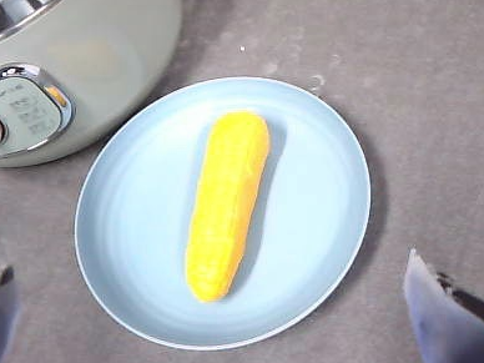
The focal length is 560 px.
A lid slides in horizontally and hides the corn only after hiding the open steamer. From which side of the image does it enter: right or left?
left
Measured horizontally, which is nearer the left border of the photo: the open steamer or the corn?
the open steamer
